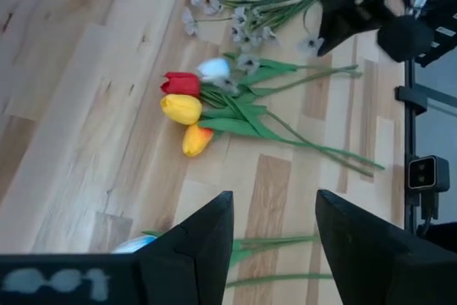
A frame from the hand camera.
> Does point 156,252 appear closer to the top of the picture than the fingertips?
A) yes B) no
B
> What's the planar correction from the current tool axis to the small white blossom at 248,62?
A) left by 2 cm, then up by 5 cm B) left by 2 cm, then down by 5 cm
A
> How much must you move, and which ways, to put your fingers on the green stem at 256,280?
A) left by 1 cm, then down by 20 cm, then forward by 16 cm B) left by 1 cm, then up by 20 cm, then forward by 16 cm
A
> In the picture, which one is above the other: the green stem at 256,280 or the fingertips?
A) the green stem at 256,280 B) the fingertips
B
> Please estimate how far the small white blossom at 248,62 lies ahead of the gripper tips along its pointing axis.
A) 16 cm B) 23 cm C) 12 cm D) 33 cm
D
